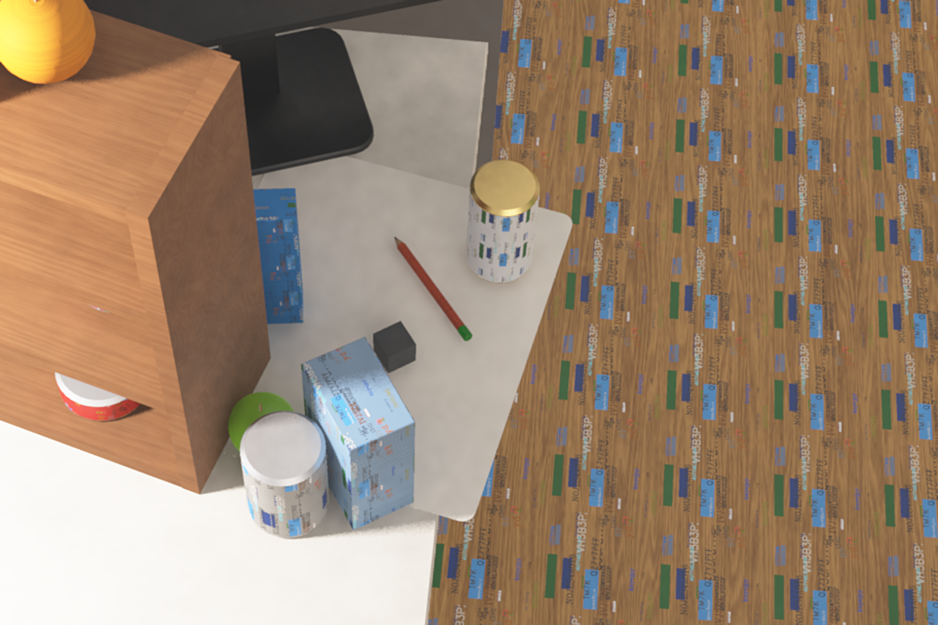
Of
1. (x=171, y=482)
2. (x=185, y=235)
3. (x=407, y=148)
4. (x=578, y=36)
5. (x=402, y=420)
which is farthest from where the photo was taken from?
(x=578, y=36)

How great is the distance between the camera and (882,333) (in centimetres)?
298.9

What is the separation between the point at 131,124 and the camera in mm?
1423

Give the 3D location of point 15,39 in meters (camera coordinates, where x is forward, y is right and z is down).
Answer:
(1.388, -0.330, -0.198)

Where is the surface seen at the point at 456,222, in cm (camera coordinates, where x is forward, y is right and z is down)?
(192.0, -1.2, -9.1)

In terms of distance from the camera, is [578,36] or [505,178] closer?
[505,178]

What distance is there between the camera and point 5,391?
1777 millimetres

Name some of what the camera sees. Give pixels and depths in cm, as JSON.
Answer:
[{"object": "block", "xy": [394, 347], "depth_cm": 180.3}, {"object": "pencil", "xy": [434, 290], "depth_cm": 186.4}]

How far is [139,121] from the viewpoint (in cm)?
142.5

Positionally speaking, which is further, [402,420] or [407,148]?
[407,148]

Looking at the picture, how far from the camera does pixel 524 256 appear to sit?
1854 mm

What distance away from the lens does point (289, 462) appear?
64.72 inches

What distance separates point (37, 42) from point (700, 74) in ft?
6.60

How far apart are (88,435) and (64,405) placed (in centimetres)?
4.0

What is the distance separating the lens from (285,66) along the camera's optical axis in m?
2.01

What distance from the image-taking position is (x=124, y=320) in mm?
1659

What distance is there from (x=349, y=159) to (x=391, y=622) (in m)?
0.51

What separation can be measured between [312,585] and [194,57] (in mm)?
507
